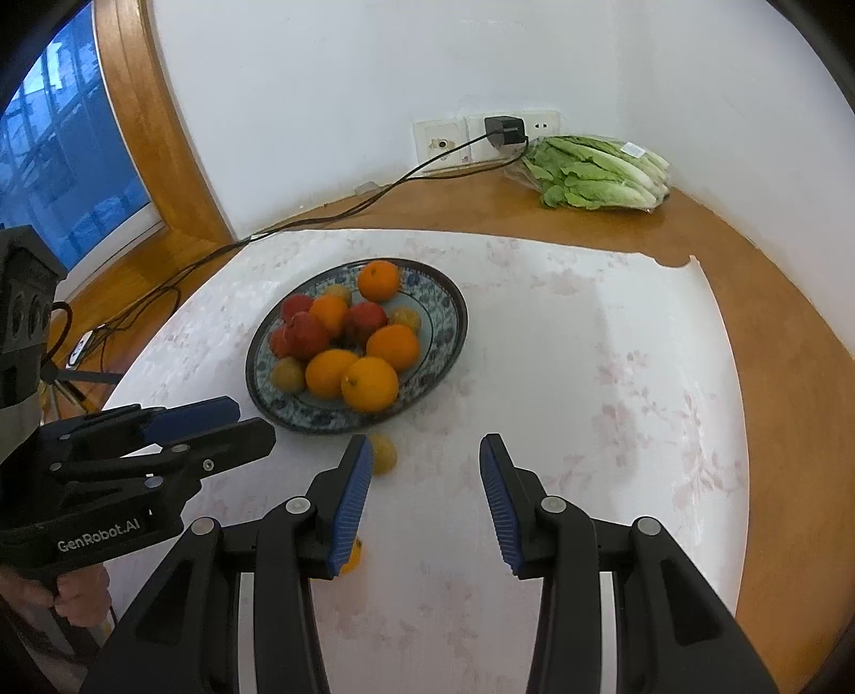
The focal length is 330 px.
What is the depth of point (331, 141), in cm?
40.9
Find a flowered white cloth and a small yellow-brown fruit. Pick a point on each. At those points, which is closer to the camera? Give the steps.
Flowered white cloth: pixel (615, 347), depth ≈ 21.1 cm
Small yellow-brown fruit: pixel (386, 452), depth ≈ 17.6 cm
Depths: 17.6 < 21.1
Closer: small yellow-brown fruit
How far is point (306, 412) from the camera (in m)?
0.211
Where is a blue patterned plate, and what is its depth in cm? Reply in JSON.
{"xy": [449, 331], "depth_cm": 23.2}
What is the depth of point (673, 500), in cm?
13.7
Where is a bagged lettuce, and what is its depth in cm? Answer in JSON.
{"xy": [599, 171], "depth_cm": 32.9}
